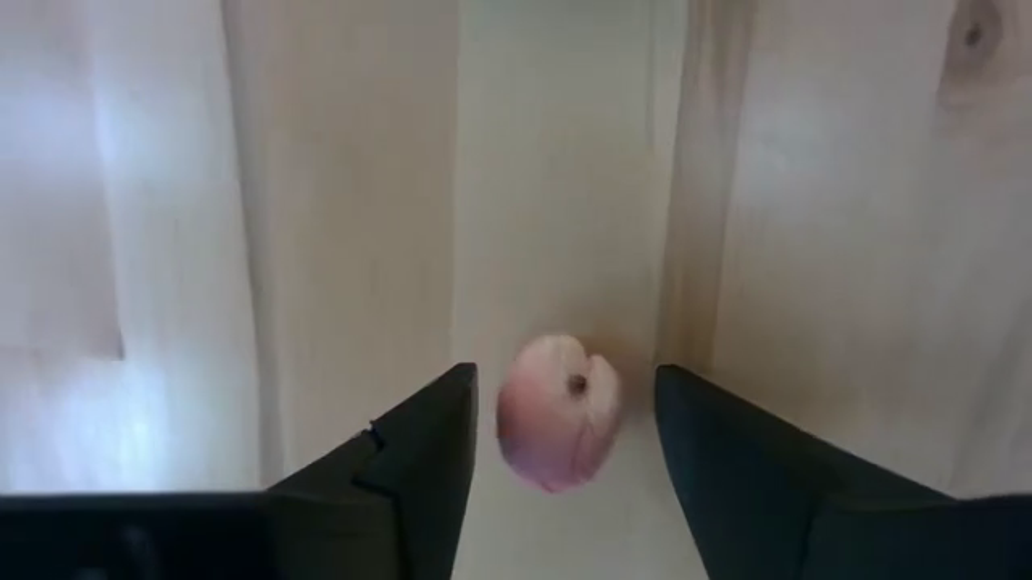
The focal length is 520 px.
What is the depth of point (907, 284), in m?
0.108
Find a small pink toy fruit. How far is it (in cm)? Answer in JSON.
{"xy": [560, 410], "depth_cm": 9.8}
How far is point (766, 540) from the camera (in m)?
0.067
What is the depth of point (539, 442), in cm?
9.8
